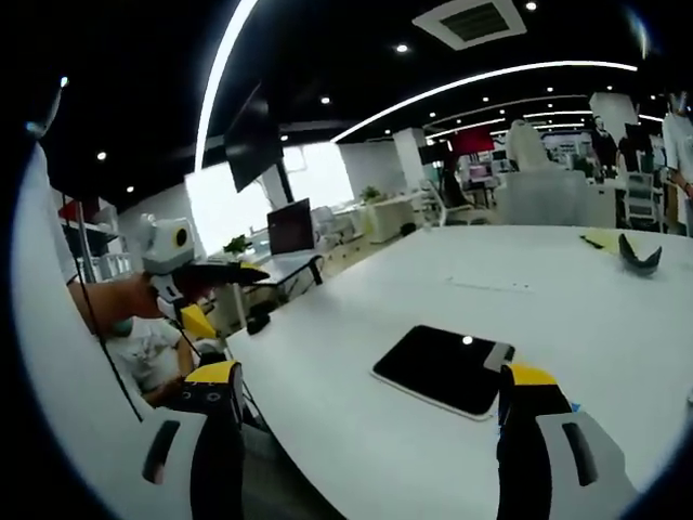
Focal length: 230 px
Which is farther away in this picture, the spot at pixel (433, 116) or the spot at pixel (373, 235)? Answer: The spot at pixel (433, 116)
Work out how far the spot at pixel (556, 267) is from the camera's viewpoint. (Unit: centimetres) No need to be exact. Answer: 49 centimetres
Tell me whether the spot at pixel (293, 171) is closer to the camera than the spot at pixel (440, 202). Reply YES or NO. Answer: NO
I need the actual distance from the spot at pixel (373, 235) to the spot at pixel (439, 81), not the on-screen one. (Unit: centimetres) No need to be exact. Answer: 317 centimetres
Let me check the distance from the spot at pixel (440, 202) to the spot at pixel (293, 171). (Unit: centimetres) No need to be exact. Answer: 383 centimetres
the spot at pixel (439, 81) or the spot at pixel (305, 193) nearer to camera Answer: The spot at pixel (439, 81)
